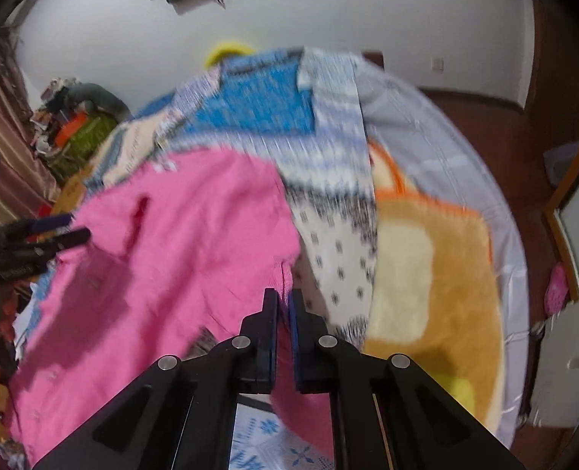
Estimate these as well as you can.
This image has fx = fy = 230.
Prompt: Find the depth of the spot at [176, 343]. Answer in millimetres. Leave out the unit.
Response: 168

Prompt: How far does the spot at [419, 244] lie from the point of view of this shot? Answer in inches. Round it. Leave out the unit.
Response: 8

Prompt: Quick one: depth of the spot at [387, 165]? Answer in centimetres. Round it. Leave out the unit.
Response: 28

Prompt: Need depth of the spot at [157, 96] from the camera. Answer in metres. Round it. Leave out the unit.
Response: 1.21

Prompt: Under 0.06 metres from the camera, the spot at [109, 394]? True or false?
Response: false

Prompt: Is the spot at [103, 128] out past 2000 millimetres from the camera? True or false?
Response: false

